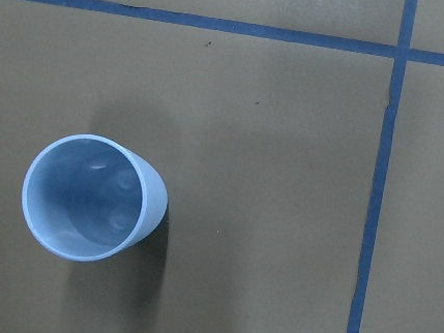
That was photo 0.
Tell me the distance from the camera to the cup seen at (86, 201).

From the viewpoint of this photo, the cup seen at (86, 201) is 37.9 cm away.

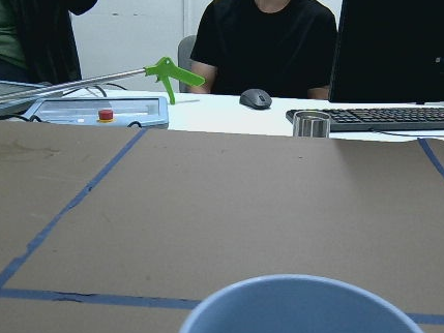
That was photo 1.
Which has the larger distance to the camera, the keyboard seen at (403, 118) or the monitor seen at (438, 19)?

Comparing the keyboard seen at (403, 118) with the monitor seen at (438, 19), the object at greater depth is the keyboard.

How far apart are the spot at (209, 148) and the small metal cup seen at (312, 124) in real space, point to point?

The Euclidean distance from the spot at (209, 148) to the small metal cup seen at (312, 124) measures 17.2 cm.

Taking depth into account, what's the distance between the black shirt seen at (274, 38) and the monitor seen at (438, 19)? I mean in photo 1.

The distance separating the black shirt seen at (274, 38) and the monitor seen at (438, 19) is roughly 82.6 cm.

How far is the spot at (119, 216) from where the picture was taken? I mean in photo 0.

Along the camera's viewing axis, the spot at (119, 216) is 39.5 cm out.

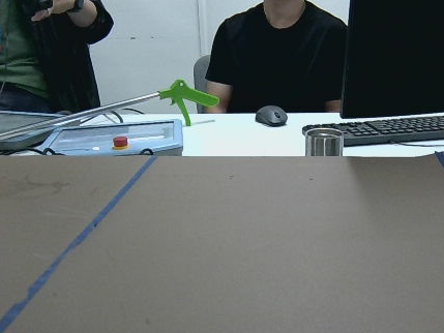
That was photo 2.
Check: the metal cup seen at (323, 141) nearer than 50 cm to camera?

No.

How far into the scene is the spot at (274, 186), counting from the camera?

Along the camera's viewing axis, the spot at (274, 186) is 57.6 cm out.

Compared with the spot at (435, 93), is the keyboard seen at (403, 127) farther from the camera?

Yes.

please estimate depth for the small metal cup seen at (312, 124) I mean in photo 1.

The estimated depth of the small metal cup seen at (312, 124) from the camera is 71.6 cm.

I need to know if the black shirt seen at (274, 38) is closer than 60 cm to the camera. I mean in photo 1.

No.

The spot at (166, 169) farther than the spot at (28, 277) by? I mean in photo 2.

With the spot at (28, 277) set to zero depth, the spot at (166, 169) sits at 23.9 cm.

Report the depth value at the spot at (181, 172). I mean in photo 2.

The depth at the spot at (181, 172) is 63.9 cm.

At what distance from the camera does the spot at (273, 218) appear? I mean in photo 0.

The range from the camera to the spot at (273, 218) is 38.9 cm.

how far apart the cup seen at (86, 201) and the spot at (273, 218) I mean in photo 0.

In the real scene, the cup seen at (86, 201) and the spot at (273, 218) are separated by 14.8 cm, point to point.

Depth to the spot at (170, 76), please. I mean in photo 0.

Along the camera's viewing axis, the spot at (170, 76) is 40.9 cm out.

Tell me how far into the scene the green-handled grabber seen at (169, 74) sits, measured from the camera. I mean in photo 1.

From the lens, the green-handled grabber seen at (169, 74) is about 125.4 cm away.

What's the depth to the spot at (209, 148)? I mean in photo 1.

The depth of the spot at (209, 148) is 64.4 cm.

